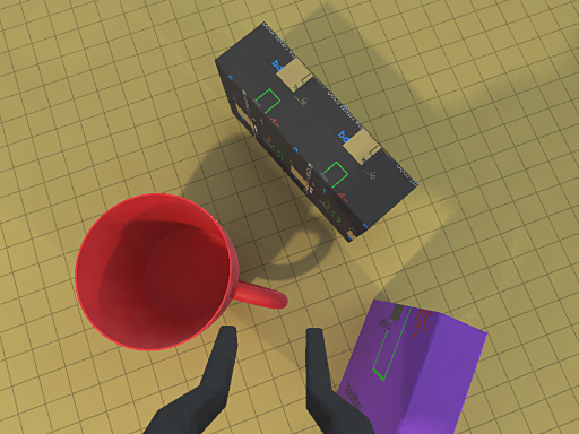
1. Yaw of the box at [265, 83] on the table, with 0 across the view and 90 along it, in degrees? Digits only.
49
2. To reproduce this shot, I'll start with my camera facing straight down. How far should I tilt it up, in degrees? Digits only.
9
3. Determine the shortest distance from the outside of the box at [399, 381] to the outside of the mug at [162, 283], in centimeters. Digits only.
5.8
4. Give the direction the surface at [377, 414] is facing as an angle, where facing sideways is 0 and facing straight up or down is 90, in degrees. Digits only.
0
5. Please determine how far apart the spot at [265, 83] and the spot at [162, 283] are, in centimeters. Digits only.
16.2
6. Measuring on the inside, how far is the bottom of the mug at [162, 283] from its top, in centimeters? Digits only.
8.3
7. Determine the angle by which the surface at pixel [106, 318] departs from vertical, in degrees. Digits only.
2
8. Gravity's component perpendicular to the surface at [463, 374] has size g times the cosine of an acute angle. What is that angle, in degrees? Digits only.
0
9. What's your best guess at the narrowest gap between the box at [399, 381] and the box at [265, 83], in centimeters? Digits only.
4.5
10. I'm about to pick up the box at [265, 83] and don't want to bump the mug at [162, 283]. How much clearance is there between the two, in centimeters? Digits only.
6.0
